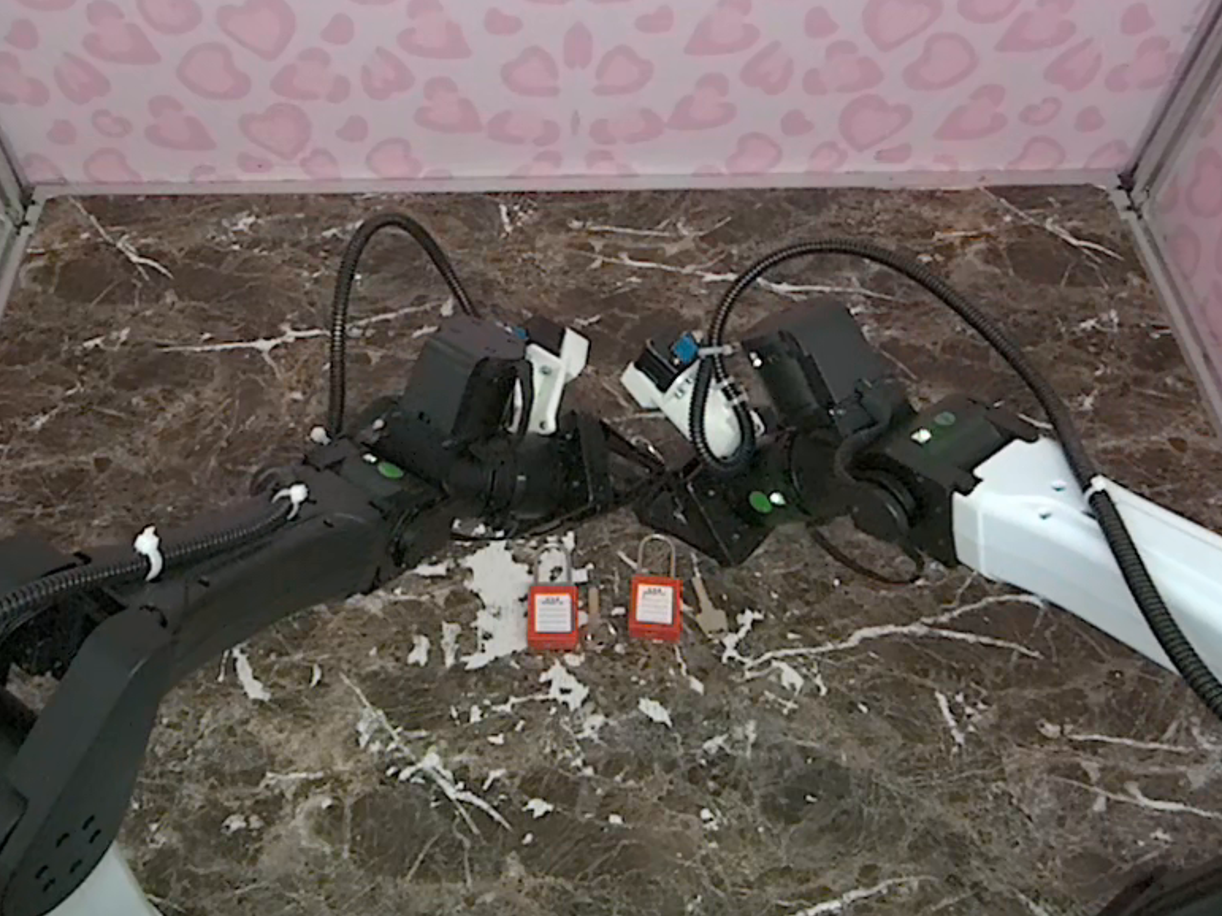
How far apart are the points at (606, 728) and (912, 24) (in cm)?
69.7
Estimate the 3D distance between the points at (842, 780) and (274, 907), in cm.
40.6
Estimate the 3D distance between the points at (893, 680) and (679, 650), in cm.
16.1
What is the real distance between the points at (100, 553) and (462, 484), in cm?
26.2
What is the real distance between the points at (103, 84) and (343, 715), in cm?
65.0
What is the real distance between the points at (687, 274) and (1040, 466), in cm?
58.8
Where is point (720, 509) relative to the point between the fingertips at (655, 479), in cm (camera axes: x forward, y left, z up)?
-10.9, -2.8, -0.1
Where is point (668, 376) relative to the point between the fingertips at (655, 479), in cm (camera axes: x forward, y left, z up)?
-10.2, 0.4, 8.2
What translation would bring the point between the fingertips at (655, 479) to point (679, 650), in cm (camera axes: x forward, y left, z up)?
6.2, -2.5, -14.2
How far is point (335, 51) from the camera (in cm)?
114.1
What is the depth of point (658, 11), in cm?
111.1
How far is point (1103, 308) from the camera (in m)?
1.13
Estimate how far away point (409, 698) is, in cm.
89.4
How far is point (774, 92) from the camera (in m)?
1.19
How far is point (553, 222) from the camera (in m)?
1.21
